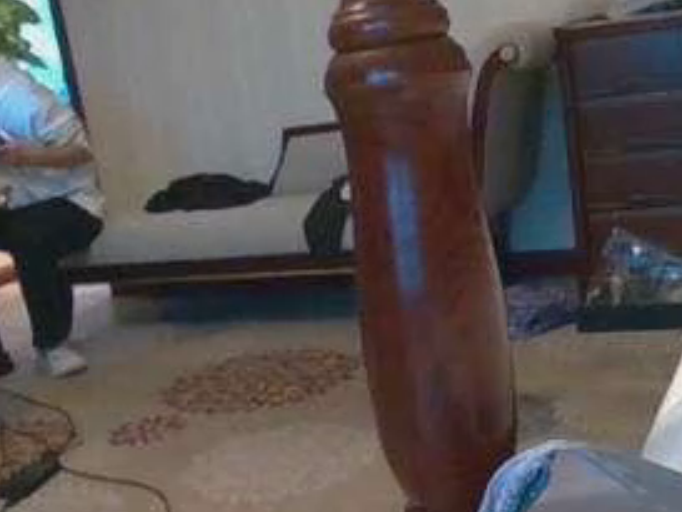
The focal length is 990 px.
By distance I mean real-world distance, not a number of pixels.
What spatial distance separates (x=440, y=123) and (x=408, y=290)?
10.4 centimetres

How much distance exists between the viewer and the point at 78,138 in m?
3.54

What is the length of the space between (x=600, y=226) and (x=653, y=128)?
0.34 m

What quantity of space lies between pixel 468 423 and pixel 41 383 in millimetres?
2780

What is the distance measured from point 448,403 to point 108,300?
12.874ft

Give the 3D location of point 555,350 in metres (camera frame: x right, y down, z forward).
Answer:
(0.615, 0.271, 2.761)

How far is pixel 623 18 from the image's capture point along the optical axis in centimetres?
296.8

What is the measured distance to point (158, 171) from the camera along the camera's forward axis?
14.067 feet

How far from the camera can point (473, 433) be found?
0.63m

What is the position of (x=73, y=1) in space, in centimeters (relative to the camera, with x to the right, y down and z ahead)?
(-109.0, -104.2, 427.5)

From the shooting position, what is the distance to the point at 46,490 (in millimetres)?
2271

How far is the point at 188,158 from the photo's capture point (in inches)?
166.08

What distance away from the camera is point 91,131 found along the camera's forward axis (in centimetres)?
438.0

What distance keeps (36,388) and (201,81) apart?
1518 mm

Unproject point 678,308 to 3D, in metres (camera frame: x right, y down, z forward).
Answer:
(0.976, 0.150, 2.771)

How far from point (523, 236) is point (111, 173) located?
1.83m

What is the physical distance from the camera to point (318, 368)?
292.9cm

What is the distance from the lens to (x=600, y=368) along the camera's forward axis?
255.1 cm
